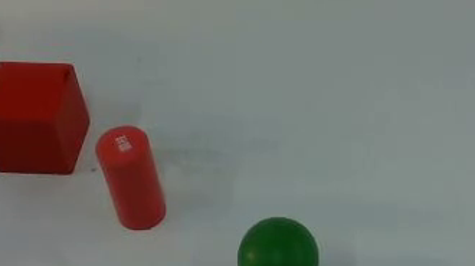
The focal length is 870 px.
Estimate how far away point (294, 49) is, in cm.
61.6
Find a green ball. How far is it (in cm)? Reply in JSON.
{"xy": [278, 258], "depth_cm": 45.5}
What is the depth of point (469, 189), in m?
0.52
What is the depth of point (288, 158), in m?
0.55
